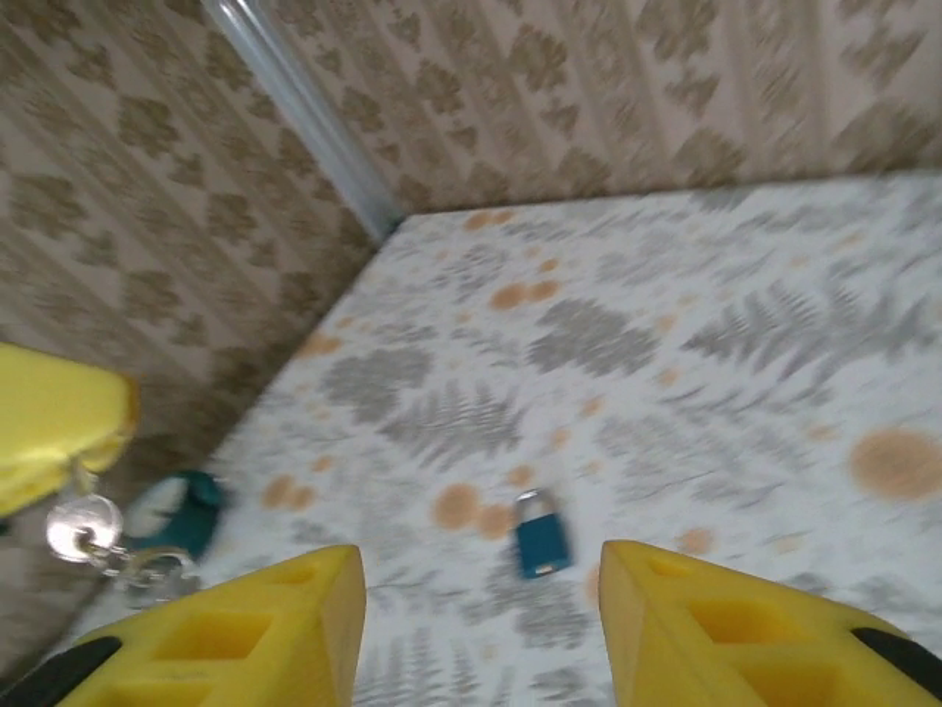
(1) What translation vector, in cm, points from the camera to the key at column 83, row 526? Axes: x right, y down, z forward.
Solution: (-10.9, 4.8, 15.8)
(2) Along the camera axes (x right, y down, z forward), how far is the small blue padlock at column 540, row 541 from the camera in each direction? Give signed values in cm.
Solution: (4.4, 12.5, 38.2)
